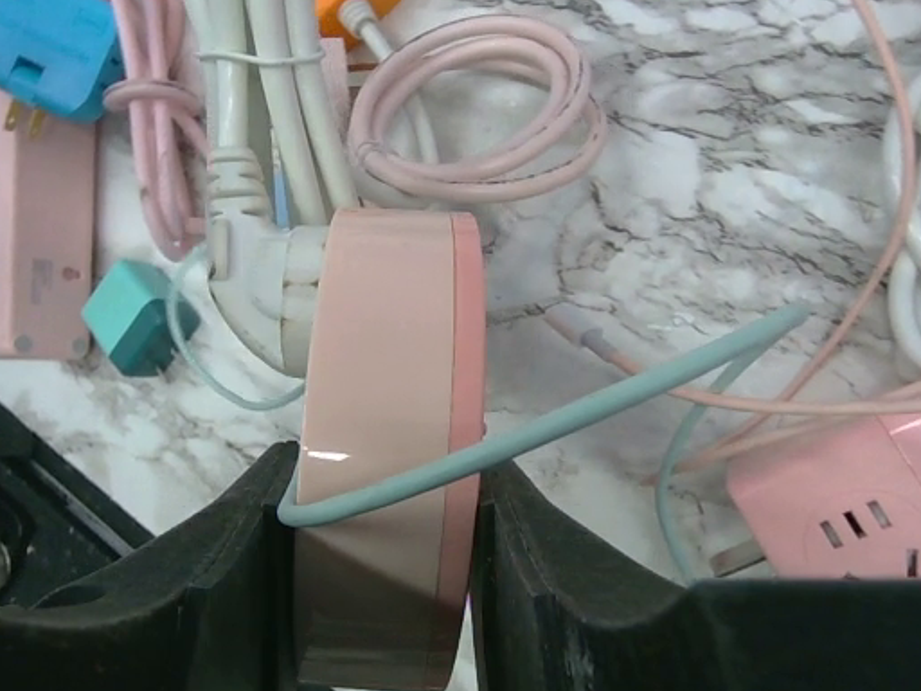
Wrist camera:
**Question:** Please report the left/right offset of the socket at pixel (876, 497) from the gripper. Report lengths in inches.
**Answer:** right: 5.0 inches

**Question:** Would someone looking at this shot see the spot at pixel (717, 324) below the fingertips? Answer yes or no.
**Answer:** no

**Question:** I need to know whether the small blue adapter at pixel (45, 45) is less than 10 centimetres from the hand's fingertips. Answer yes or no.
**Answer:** no

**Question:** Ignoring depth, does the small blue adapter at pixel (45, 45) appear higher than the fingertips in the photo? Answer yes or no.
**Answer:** yes

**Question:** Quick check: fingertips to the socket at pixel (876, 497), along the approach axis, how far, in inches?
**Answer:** around 0.4 inches

